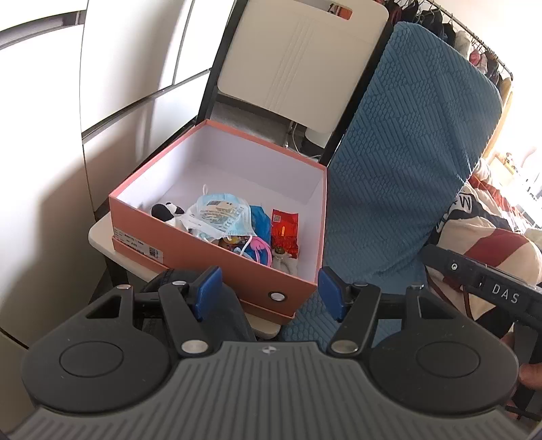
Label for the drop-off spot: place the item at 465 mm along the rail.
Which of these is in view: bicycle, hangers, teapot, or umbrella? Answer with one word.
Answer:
Hangers
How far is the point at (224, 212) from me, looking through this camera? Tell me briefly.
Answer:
It's 40.8 cm away.
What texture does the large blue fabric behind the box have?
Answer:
Quilted or ribbed
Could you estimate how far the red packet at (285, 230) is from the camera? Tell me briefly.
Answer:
Looks like 51.6 cm.
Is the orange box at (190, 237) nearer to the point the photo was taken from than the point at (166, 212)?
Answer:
yes
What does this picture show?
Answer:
Black gripper parts are in front of an open box holding assorted small items, with white panels on one side and blue fabric and hanging clothes on the other.
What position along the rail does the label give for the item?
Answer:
The label gives 465 mm.
